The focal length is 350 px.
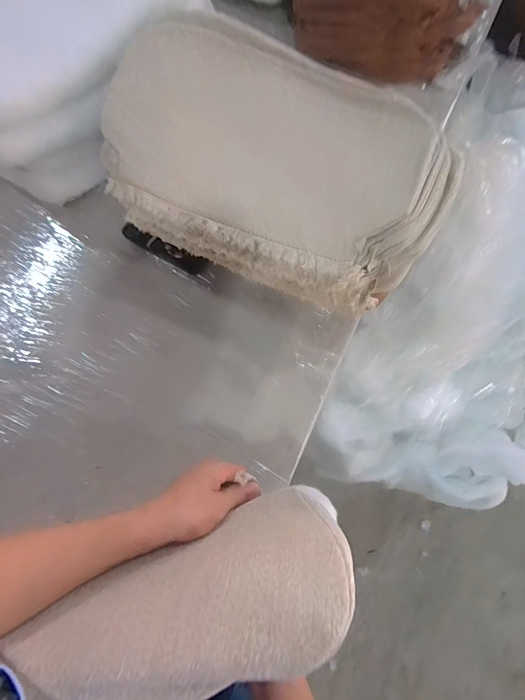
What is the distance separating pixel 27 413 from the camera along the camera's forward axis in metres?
0.573

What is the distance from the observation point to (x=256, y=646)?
0.286 metres

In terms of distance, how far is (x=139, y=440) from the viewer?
1.846 feet

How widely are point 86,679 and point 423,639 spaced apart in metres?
1.232

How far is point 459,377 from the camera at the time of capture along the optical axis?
792 mm

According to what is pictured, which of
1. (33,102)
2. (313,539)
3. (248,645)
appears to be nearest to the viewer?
(248,645)

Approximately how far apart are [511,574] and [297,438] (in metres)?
1.164

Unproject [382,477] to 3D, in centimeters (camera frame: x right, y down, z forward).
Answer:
(28.0, 29.9, 82.8)

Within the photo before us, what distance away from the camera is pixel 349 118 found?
0.516m

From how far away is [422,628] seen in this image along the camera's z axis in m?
1.122

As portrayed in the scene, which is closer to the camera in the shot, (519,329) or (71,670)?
(71,670)

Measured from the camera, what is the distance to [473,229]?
0.588m

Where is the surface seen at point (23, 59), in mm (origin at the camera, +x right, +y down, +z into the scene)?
(-447, -544, 662)

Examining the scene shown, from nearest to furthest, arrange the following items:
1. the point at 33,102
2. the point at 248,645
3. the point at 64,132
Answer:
the point at 248,645
the point at 33,102
the point at 64,132

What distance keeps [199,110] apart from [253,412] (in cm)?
45.7

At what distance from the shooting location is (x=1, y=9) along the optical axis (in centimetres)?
61.5

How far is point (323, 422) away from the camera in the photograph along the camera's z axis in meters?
0.740

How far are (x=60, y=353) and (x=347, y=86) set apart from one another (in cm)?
61.5

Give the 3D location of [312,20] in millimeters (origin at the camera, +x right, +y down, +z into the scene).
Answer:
(94, -621, 666)

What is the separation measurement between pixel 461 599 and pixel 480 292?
108.7 cm

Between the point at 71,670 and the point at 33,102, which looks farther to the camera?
the point at 33,102

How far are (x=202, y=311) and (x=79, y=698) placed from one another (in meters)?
0.483

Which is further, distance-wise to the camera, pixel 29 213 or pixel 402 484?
pixel 402 484
